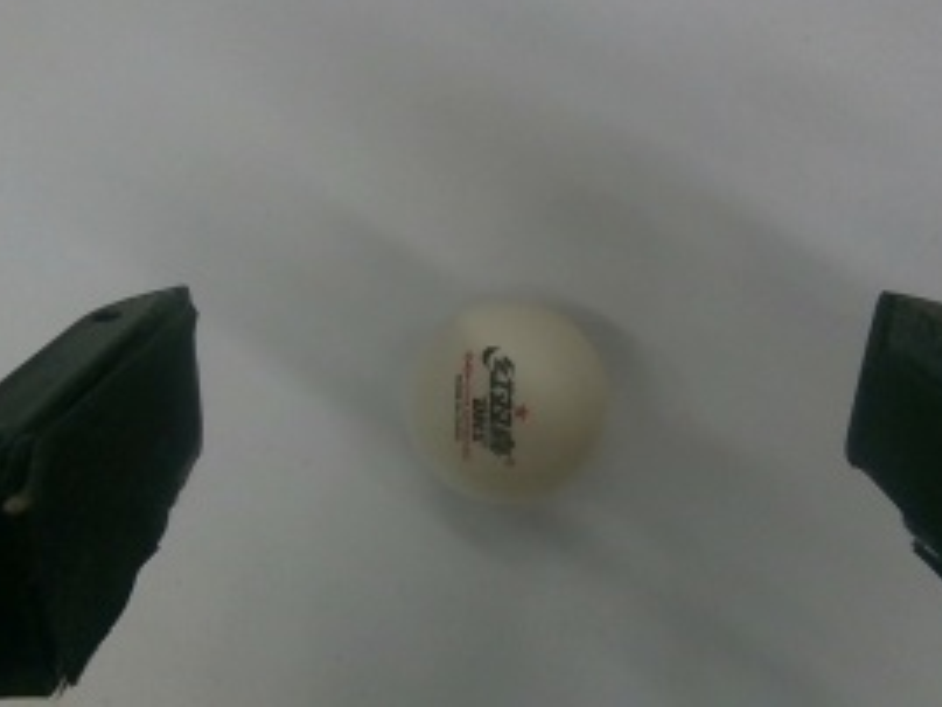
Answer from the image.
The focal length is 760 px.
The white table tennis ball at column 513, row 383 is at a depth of 13.4cm.
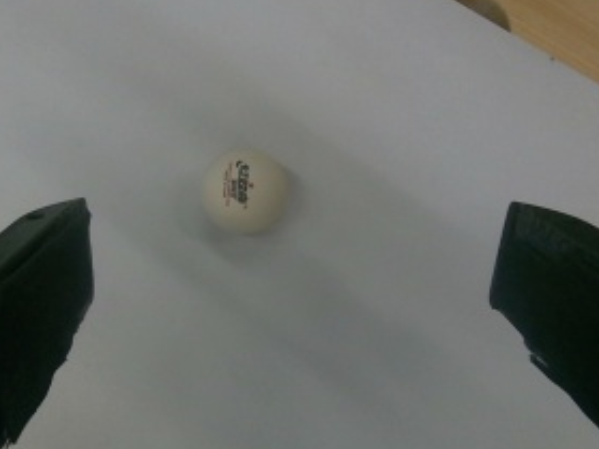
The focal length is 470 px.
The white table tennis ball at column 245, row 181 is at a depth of 20.2cm.
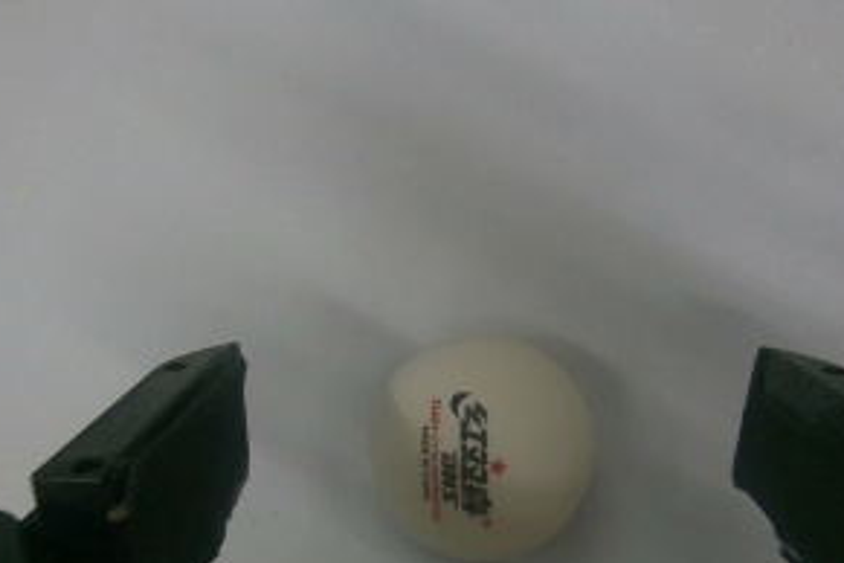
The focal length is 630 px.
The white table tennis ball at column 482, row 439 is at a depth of 9.6cm.
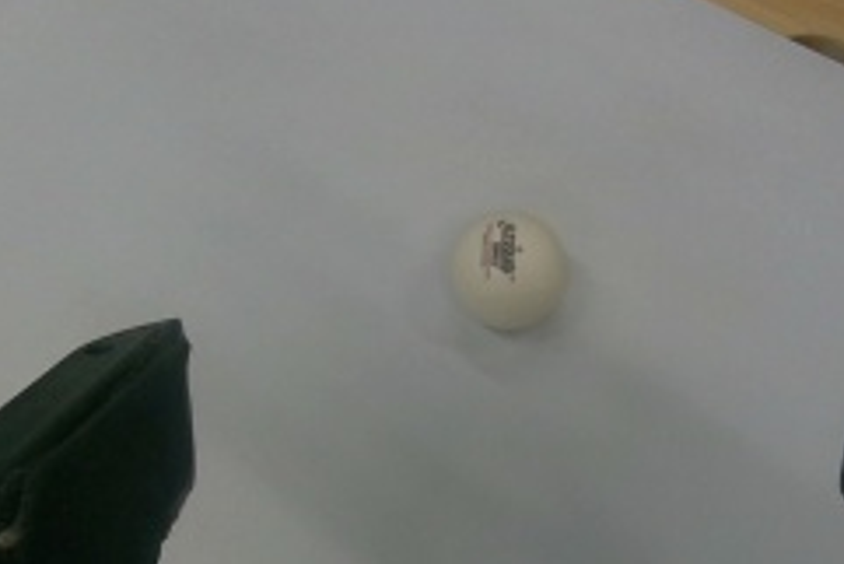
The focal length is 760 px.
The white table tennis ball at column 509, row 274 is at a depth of 24.1cm.
